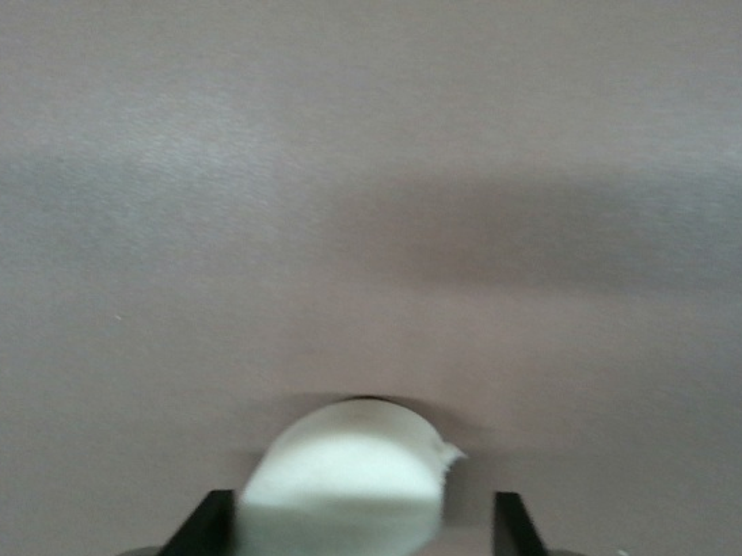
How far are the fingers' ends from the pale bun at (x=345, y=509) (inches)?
1.7 inches.
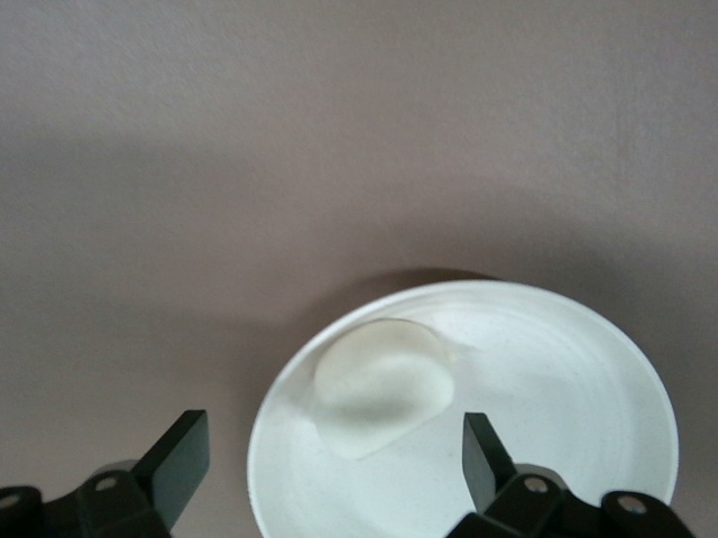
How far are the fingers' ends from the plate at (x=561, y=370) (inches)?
4.5 inches.
